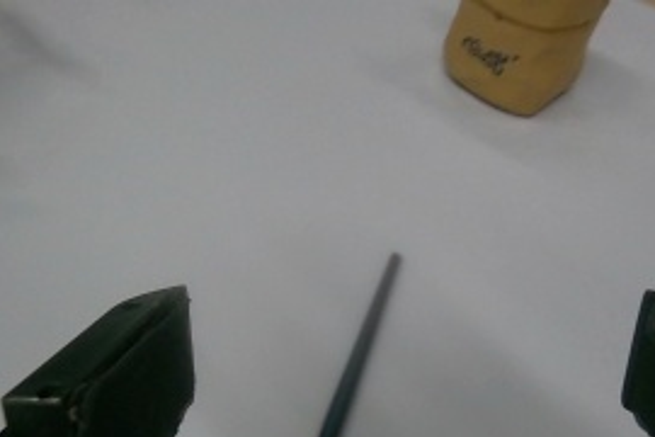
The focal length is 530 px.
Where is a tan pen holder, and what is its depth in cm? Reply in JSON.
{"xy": [515, 40], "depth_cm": 28.8}
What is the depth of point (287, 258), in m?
0.270
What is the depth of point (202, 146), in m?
0.316
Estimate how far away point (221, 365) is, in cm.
23.8
